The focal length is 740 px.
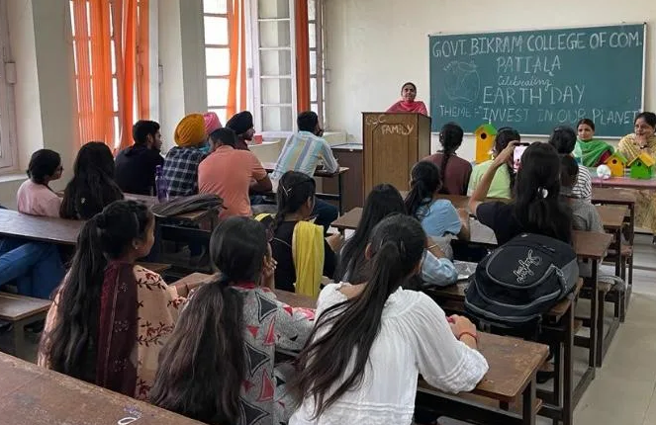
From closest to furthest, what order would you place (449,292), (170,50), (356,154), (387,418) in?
(387,418) < (449,292) < (170,50) < (356,154)

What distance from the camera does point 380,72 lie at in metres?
8.13

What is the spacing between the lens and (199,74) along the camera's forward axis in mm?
6428

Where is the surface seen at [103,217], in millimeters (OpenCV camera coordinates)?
(-635, 15, 2084)

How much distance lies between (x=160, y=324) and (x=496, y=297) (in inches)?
48.9

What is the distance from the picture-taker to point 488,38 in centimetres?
739

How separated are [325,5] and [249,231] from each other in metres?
6.88

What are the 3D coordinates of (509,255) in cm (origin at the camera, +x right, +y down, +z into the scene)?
(67, 16, 274)

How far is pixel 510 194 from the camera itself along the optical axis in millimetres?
4322

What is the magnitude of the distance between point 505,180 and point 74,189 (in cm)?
243

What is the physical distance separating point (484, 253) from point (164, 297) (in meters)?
2.32

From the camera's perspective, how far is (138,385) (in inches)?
81.9

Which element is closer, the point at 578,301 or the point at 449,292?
the point at 449,292

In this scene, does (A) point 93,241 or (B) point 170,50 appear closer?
(A) point 93,241

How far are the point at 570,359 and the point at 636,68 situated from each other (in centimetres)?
472

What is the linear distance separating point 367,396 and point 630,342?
8.88ft

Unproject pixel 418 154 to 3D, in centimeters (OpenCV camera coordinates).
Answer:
(73, -47, 597)

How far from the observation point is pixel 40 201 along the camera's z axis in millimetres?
4136

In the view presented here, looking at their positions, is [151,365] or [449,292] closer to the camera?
[151,365]

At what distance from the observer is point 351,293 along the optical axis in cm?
194

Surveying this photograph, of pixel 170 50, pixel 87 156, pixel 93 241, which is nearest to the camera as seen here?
pixel 93 241

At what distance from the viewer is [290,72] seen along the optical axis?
302 inches

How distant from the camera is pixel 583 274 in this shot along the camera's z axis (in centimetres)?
349
